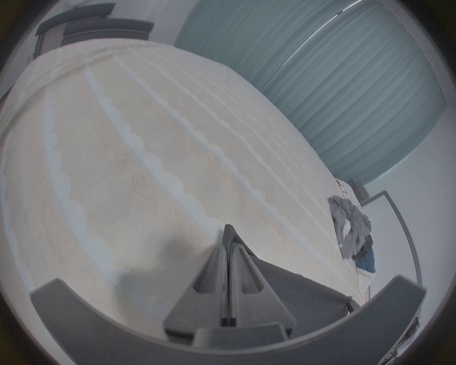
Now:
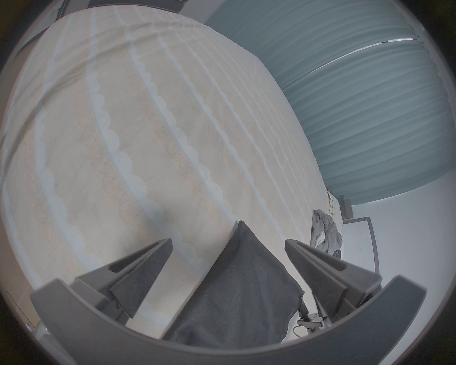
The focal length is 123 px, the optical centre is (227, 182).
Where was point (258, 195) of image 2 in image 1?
[249, 186]
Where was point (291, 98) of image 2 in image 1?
[272, 97]
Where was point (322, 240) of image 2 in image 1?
[349, 229]
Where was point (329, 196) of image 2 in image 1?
[339, 183]
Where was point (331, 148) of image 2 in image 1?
[326, 133]
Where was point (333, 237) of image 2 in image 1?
[359, 221]
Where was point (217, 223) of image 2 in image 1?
[177, 233]
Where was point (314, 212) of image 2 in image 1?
[329, 200]
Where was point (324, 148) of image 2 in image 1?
[319, 134]
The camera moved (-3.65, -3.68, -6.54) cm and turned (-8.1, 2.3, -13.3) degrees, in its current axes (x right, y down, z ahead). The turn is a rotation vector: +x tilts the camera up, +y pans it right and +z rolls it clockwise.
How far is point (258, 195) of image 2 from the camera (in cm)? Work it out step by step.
Match in image 1: (249, 186)
Lens distortion: small
With the camera's turn undone = (249, 186) rotated by (8.1, -2.3, 13.3) degrees = (245, 173)
Shift in y = 173 - 195 = -22 px
Pixels from centre = 173 - 182 = -9 px
Depth = (focal length · move down - pixels from centre · move ahead) / shift = (123 · (-3.68) - (-9) · (-6.54)) / (-22) = (-452.64 - 58.86) / (-22) = -511.5 / (-22) = 23.2 cm
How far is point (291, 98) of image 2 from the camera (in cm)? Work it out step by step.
Match in image 1: (272, 97)
Lens distortion: too large to triangulate
Depth ≈ 110.8 cm
